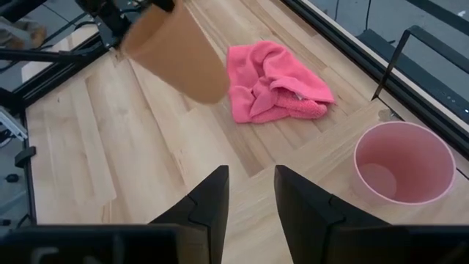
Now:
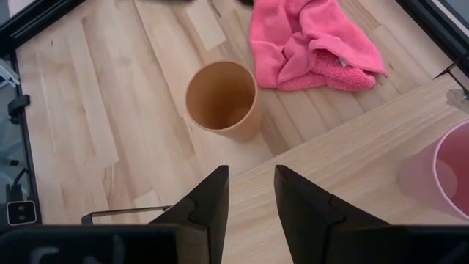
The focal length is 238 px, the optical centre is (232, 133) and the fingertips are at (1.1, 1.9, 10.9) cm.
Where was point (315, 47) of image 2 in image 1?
[274, 86]
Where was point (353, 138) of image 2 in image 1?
[312, 154]
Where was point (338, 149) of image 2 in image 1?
[302, 163]
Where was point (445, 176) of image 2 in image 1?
[382, 177]
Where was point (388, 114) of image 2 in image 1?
[339, 133]
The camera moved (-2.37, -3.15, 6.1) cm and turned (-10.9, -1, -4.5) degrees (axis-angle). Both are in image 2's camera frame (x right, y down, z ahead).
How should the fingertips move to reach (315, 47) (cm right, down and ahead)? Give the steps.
In image 1: (274, 86)
Lens distortion: small
With the camera's turn undone = (274, 86) rotated by (10.9, 1, 4.5) degrees = (286, 40)
Disparity in x = 286 - 315 = -29 px
Pixels from centre = 286 - 232 = 54 px
Depth = (focal length × move right - pixels from centre × move ahead) / disparity = (238 × (-2.37) - 54 × 6.1) / (-29) = (-564.06 - 329.4) / (-29) = -893.46 / (-29) = 30.8 cm
Right of the camera ≈ 10.8 cm
Down from the camera ≈ -11.3 cm
From the fingertips = (right, down, depth) - fingertips = (10.8, -11.3, 30.8) - (1.1, 1.9, 10.9) = (9.7, -13.2, 19.9) cm
Would closing now pinch that exact spot? no
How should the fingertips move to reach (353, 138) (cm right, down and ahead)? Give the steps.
In image 1: (312, 154)
Lens distortion: small
With the camera's turn undone = (312, 154) rotated by (10.9, 1, 4.5) degrees = (316, 115)
Disparity in x = 316 - 353 = -37 px
Pixels from centre = 316 - 232 = 84 px
Depth = (focal length × move right - pixels from centre × move ahead) / disparity = (238 × (-2.37) - 84 × 6.1) / (-37) = (-564.06 - 512.4) / (-37) = -1076.46 / (-37) = 29.1 cm
Right of the camera ≈ 14.9 cm
Down from the camera ≈ 0.6 cm
From the fingertips = (right, down, depth) - fingertips = (14.9, 0.6, 29.1) - (1.1, 1.9, 10.9) = (13.8, -1.3, 18.2) cm
Would closing now pinch that exact spot? no
